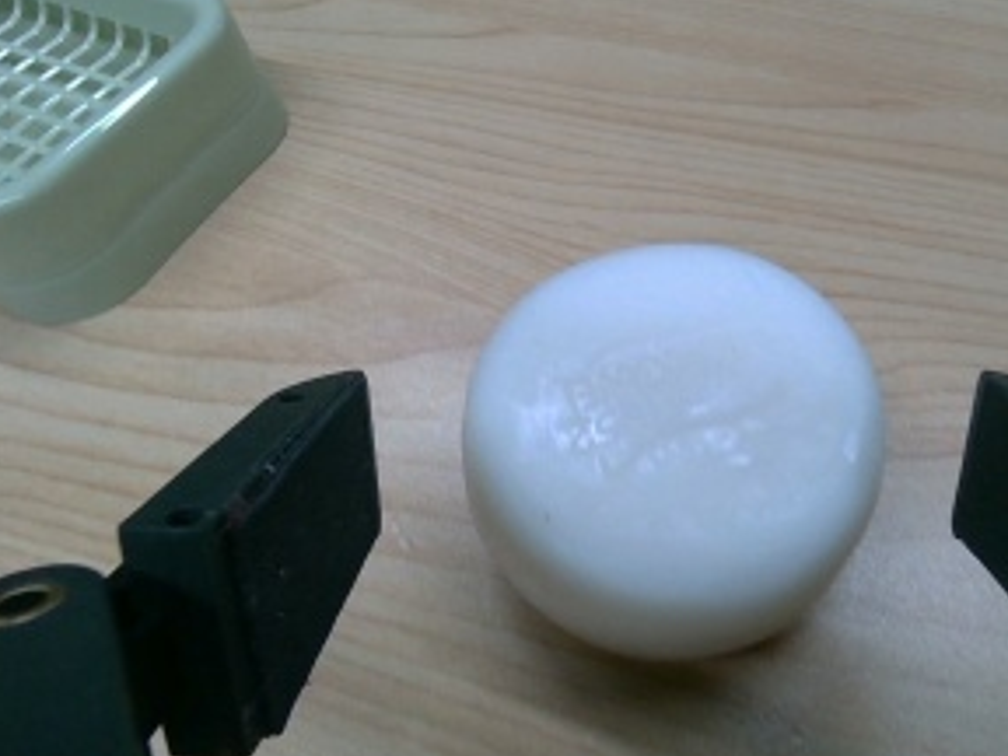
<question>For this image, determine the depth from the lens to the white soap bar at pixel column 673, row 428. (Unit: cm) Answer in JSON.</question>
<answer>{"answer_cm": 10.9}</answer>
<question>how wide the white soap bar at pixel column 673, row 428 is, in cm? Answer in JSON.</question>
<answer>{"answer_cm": 6.0}</answer>
